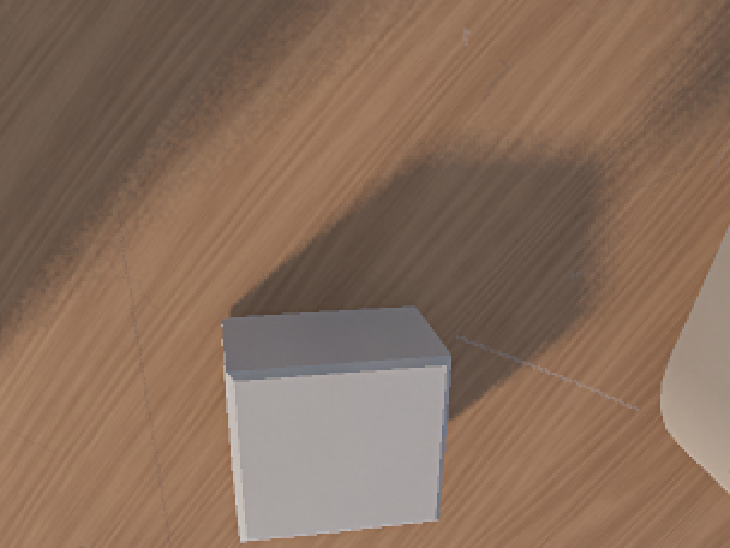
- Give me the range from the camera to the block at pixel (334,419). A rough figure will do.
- About 13 centimetres from the camera.
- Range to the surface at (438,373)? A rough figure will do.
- 13 centimetres, roughly.
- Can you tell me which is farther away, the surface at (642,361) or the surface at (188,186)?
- The surface at (642,361) is further away.
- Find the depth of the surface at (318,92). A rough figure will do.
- It's 14 centimetres away.
